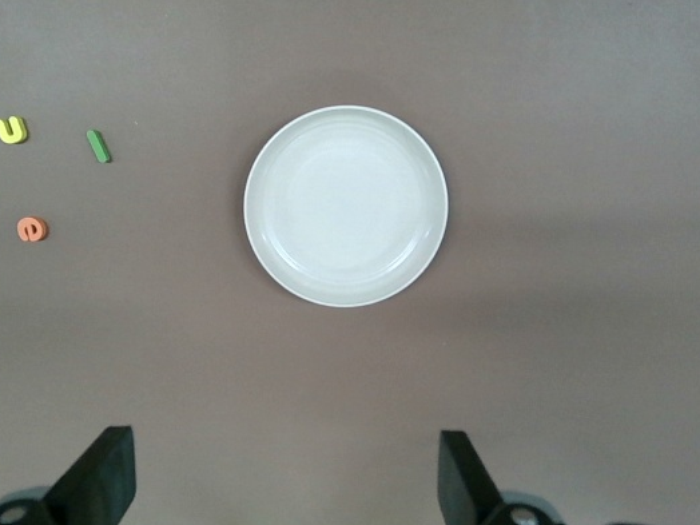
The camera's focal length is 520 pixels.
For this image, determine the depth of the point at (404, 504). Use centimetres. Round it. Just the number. 63
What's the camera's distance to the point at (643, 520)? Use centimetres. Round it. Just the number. 65
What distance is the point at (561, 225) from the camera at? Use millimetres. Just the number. 542
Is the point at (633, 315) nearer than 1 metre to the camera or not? yes
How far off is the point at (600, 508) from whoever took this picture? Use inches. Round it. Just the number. 25
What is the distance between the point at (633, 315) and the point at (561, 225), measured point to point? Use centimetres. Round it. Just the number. 14
